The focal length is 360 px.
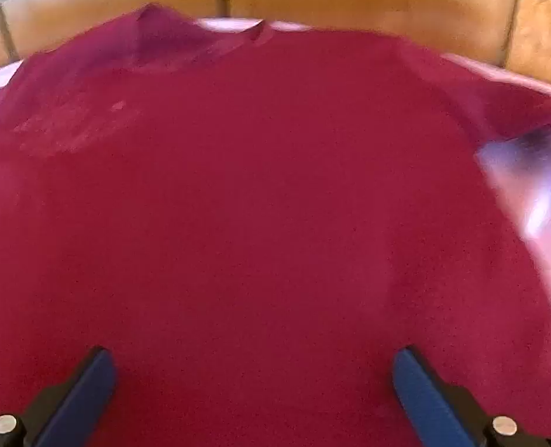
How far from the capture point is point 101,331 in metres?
0.123

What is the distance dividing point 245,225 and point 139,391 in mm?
82

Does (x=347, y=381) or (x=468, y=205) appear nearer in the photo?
(x=347, y=381)

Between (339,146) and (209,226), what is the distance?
8.4 cm

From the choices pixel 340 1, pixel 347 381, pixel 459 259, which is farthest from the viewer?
pixel 340 1

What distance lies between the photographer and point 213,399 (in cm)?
10.7

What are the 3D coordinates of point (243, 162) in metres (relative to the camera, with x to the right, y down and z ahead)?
(-0.016, -0.032, 0.186)

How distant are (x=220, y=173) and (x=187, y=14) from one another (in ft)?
1.333

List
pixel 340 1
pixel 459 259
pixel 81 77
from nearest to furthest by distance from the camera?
pixel 459 259 < pixel 81 77 < pixel 340 1

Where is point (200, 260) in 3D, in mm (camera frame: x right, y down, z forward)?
(-31, 15, 146)

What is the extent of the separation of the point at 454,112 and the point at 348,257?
0.149 m

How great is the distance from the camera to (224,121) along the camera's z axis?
214 millimetres

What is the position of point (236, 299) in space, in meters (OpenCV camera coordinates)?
(-0.014, 0.028, 0.133)

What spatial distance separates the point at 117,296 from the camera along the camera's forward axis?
134 mm

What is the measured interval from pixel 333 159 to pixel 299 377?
0.372 feet

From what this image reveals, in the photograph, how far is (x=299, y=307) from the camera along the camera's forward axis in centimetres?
13.1

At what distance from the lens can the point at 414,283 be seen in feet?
0.439

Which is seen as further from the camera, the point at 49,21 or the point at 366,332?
the point at 49,21

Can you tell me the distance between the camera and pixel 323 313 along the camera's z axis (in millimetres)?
128

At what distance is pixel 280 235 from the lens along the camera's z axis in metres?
0.153

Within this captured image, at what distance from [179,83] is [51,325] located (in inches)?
8.01

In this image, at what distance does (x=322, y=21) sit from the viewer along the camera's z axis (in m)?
0.446
